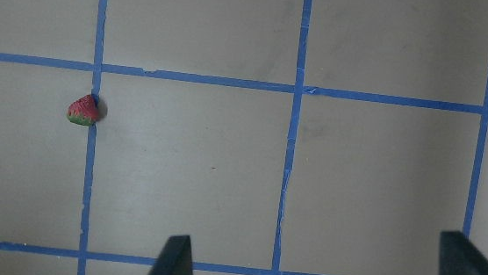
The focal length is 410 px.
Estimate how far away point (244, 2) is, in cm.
48.6
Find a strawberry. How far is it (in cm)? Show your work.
Pixel: (82, 112)
Opposite edges: (76, 100), (88, 125)
Size in the image = √((88 − 76)² + (125 − 100)²) = 28 px
Real size ≈ 3.1 cm
Depth = focal length × real size ÷ size in the image = 410 × 3.1 ÷ 28 = 45.4 cm
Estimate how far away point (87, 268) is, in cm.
50.8
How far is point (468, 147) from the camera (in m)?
0.509
